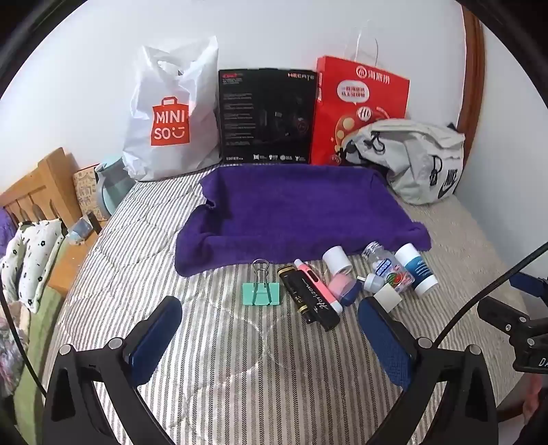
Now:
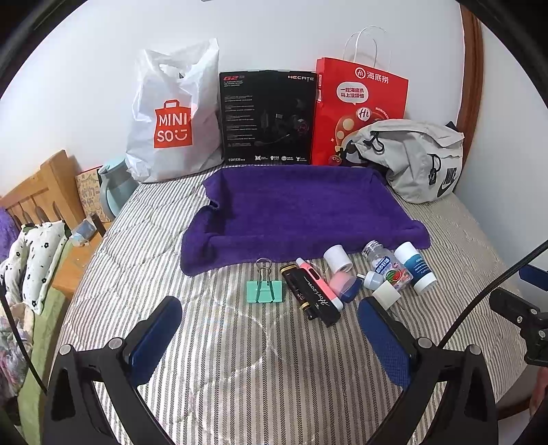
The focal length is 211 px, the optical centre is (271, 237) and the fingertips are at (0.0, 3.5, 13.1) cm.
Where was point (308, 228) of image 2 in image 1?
[307, 229]
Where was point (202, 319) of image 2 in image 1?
[196, 322]
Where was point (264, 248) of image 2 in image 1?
[261, 249]
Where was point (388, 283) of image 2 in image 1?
[389, 285]
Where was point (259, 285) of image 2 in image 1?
[255, 286]
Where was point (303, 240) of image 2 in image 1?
[301, 241]
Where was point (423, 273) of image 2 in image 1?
[424, 276]
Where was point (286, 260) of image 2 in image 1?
[284, 261]
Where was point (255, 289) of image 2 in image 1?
[252, 291]
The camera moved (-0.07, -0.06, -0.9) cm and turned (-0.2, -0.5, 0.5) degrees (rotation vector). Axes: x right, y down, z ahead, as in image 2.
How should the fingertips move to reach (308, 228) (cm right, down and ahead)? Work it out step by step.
In image 1: (307, 229)
Lens distortion: small
Without the rotation = (307, 229) rotated by (0.2, 0.5, -0.5) degrees = (309, 228)
Disparity in x = 309 - 308 = 1 px, too small to triangulate
Depth by eye ≈ 32.7 cm
Right of the camera ≈ 5.9 cm
Down from the camera ≈ -1.3 cm
From the fingertips = (right, down, depth) - fingertips = (5.9, -1.3, 32.7) - (0.0, 3.5, 13.1) = (5.9, -4.8, 19.6) cm
Is that point where the fingertips would close? no
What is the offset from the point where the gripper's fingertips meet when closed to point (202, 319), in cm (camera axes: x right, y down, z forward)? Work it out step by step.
In image 1: (196, 322)
Lens distortion: too large to triangulate
Depth by eye ≈ 22.4 cm
Right of the camera ≈ -8.0 cm
Down from the camera ≈ 9.7 cm
From the fingertips = (right, down, depth) - fingertips = (-8.0, 9.7, 22.4) - (0.0, 3.5, 13.1) = (-8.0, 6.2, 9.3) cm
Is that point where the fingertips would close? no
